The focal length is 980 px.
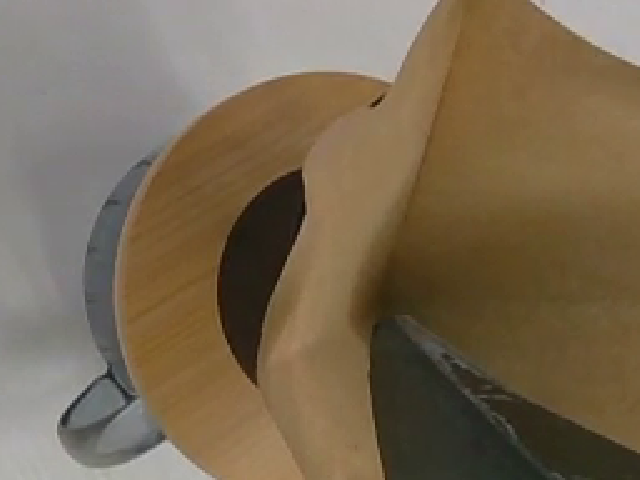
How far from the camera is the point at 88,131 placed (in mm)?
349

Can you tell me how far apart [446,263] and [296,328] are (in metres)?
0.040

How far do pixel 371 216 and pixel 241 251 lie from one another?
98mm

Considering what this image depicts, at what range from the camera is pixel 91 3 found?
35.1 centimetres

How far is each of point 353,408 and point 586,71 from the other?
67 mm

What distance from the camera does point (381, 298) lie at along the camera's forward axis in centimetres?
18.9

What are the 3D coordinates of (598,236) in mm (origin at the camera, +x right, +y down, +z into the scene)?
(46, -1, 174)

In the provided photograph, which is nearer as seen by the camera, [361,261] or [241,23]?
[361,261]

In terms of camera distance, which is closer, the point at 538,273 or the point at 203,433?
the point at 538,273

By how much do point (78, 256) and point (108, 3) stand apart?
9.4 cm

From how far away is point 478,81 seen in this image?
0.168 metres

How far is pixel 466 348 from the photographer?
0.610ft

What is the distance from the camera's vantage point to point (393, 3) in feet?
1.313

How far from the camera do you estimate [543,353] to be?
18.1 cm

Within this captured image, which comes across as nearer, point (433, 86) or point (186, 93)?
point (433, 86)

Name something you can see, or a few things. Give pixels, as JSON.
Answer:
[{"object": "glass jug", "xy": [101, 286]}]

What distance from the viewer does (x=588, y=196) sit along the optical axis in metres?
0.171

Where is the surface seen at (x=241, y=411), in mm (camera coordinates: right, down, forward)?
(-21, 45, 257)
